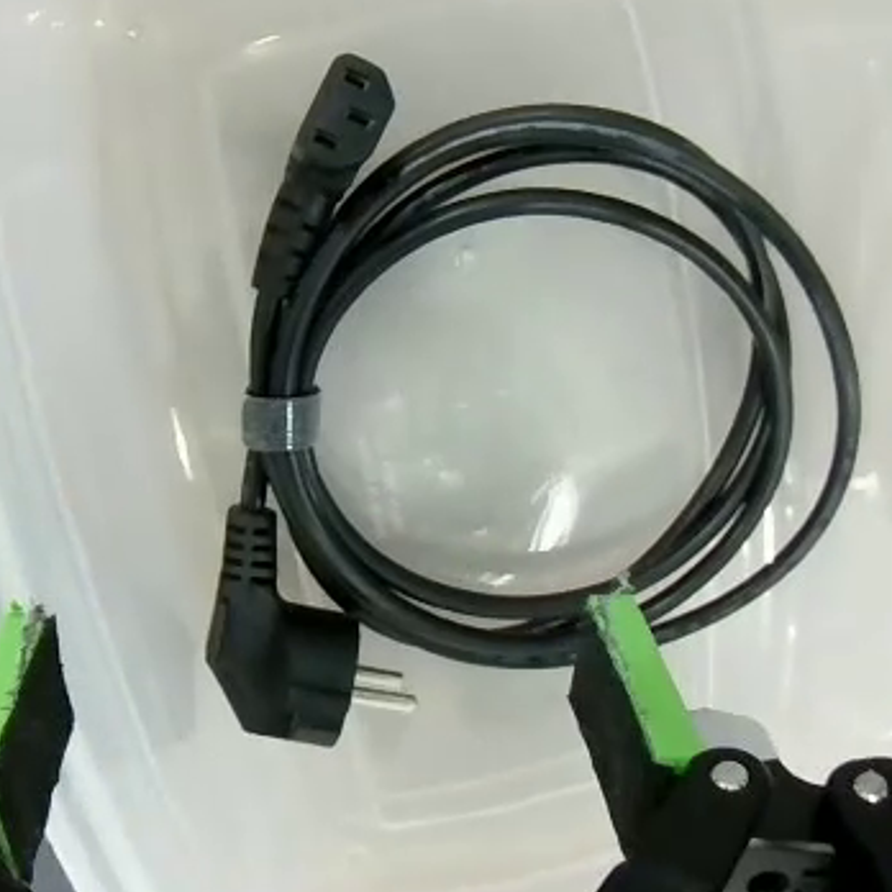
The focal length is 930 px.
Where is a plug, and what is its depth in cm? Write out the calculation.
Pixel: (280, 654)
Edge pixels: (221, 685), (318, 610)
Apparent span = sqrt((318 - 221)^2 + (685 - 610)^2) = 123 px
Physical span: about 3.2 cm
Distance from the camera = focal length * physical span / apparent span = 930 * 3.2 / 123 = 24.2 cm
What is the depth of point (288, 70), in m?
0.23
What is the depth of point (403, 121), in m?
0.23
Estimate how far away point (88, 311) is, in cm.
23.8
